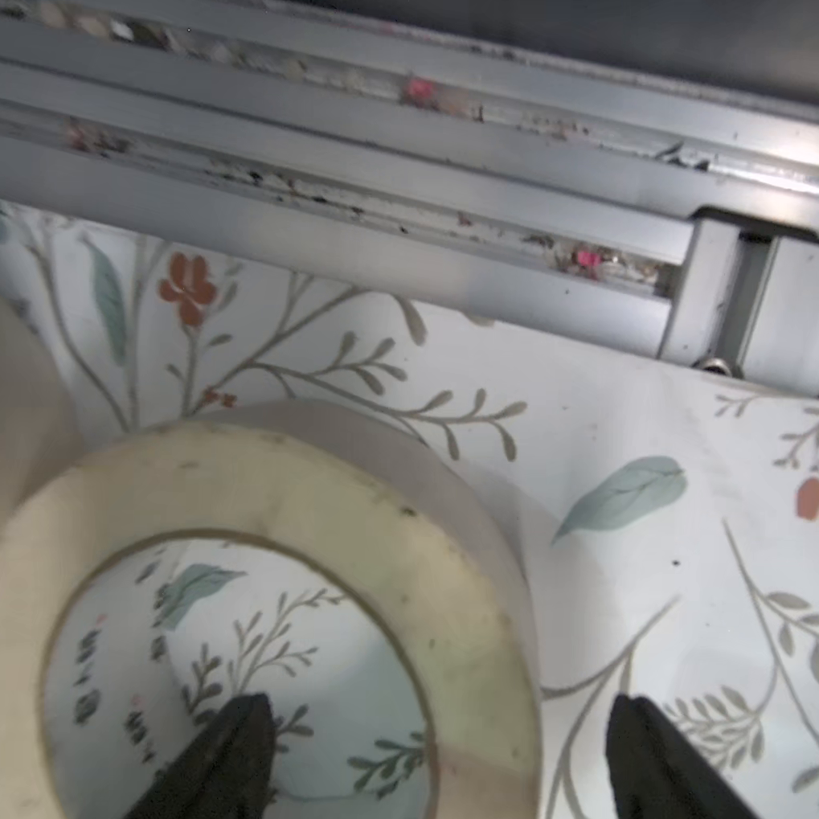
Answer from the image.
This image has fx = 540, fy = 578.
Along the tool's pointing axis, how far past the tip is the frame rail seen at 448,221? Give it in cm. About 9.4 cm
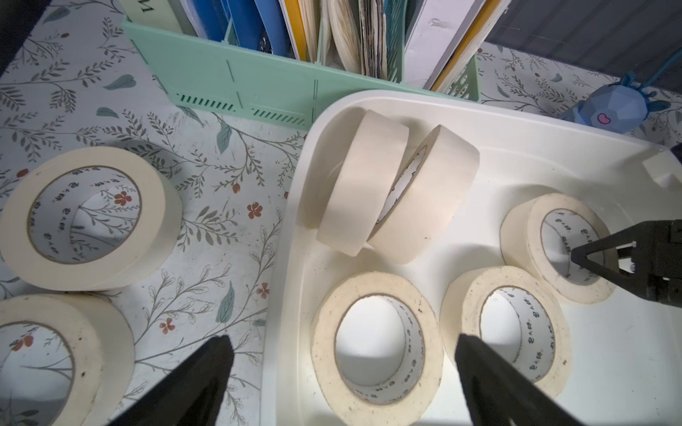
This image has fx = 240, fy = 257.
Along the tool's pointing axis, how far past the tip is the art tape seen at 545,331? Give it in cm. About 9.9 cm
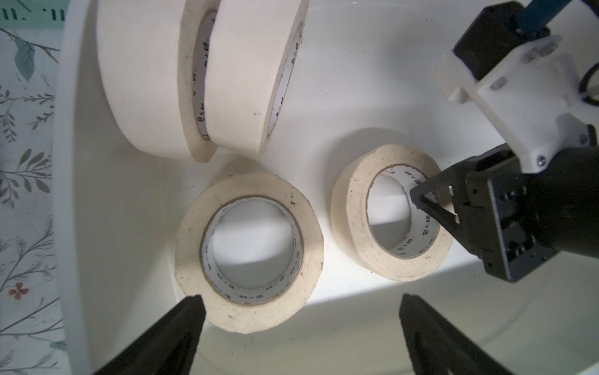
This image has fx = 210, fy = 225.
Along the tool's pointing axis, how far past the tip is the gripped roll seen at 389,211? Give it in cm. About 13.3 cm
